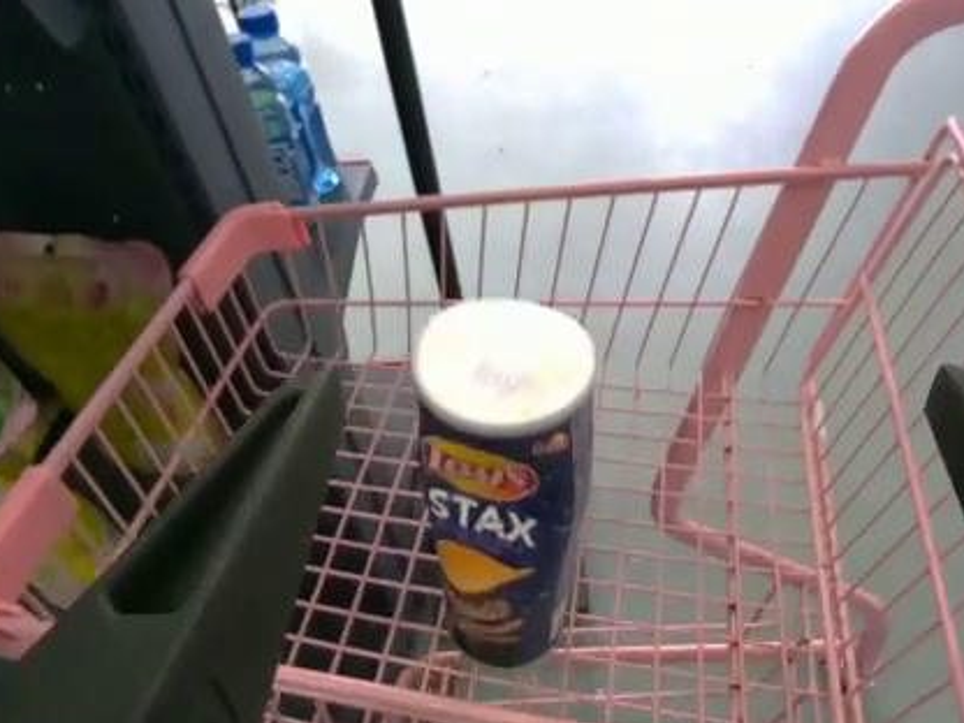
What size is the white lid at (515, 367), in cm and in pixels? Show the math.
Physical size ≈ 5.7 cm
Edge pixels: (413, 367), (594, 367)
Apparent size = 594 − 413 = 181 px
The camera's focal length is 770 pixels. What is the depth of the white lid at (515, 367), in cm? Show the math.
Distance from the camera = focal length × physical size / apparent size = 770 × 5.7 / 181 = 24.2 cm
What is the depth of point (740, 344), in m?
0.486
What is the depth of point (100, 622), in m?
0.074
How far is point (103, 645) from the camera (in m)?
0.071
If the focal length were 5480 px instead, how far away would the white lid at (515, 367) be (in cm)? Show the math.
Distance from the camera = focal length × physical size / apparent size = 5480 × 5.7 / 181 = 172.6 cm
